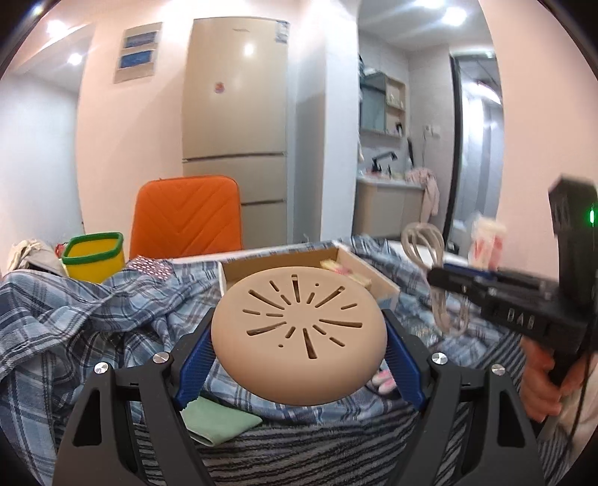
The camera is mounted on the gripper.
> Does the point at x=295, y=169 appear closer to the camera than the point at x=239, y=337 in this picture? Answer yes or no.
No
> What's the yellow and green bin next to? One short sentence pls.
The yellow and green bin is next to the orange chair.
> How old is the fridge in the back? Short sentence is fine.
I can't tell the fridge's age from a photo.
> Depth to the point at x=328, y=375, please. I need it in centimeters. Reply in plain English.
Relative to the camera, the point at x=328, y=375 sits at a depth of 7.1 cm.
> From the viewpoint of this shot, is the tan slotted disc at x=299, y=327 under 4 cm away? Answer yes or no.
No
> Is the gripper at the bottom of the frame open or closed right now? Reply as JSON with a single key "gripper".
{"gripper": "open"}
